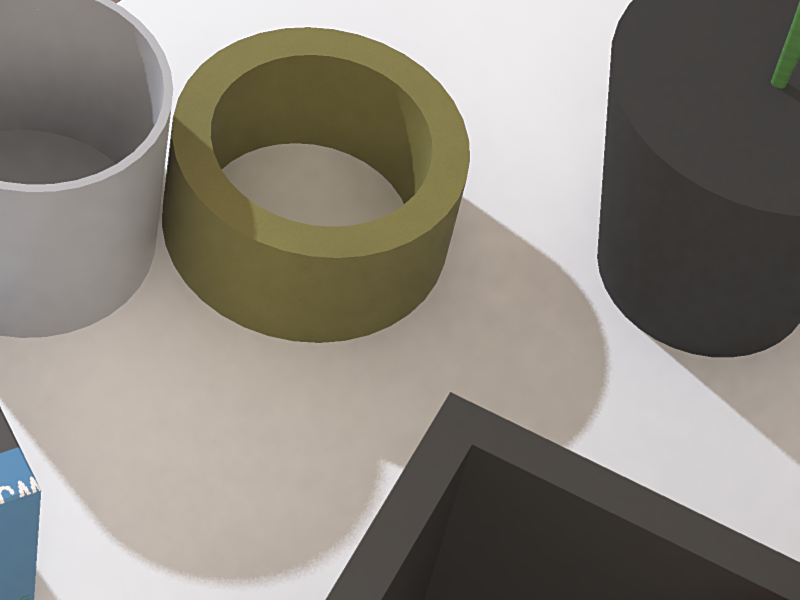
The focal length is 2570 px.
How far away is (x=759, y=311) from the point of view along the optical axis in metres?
0.87

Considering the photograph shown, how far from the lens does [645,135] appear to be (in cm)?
82.4

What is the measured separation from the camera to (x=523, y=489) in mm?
724

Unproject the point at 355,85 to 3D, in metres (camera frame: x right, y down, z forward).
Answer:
(-0.016, -0.076, 0.905)

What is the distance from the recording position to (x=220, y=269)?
34.06 inches

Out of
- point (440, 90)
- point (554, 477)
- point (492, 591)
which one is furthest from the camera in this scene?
point (440, 90)

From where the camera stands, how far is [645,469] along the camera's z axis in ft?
2.85

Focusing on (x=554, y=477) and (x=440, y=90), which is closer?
(x=554, y=477)

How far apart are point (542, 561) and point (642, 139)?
0.15 m

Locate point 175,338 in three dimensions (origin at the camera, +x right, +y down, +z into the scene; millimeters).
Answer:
(-76, 13, 874)

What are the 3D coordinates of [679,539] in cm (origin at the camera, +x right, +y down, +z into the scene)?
(7.7, 6.6, 71.1)

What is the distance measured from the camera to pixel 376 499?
847 mm

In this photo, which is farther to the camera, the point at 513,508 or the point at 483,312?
the point at 483,312

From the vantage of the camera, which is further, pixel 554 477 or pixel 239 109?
pixel 239 109

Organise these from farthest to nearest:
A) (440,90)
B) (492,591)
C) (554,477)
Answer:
1. (440,90)
2. (492,591)
3. (554,477)

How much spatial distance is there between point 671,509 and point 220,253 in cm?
21.0

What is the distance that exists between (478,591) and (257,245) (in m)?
0.15

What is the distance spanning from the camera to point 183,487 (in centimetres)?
83.9

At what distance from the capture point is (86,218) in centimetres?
82.2

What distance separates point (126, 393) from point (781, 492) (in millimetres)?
224

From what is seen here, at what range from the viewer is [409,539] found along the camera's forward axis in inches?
27.47

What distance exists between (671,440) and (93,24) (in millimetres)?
241
